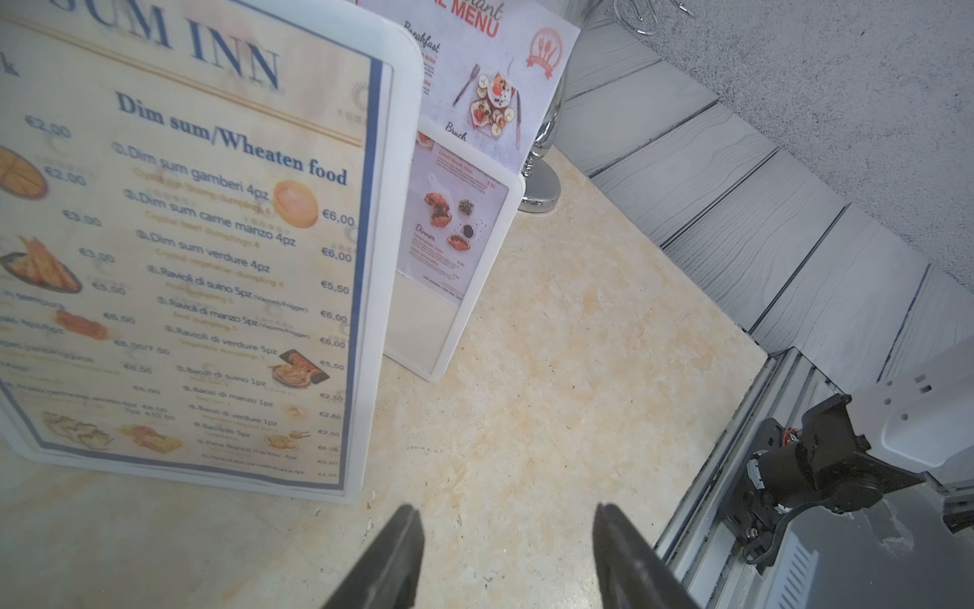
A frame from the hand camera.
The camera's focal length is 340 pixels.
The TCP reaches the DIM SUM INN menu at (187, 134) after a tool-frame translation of 12.0 centimetres left, 9.0 centimetres up and 8.6 centimetres forward.
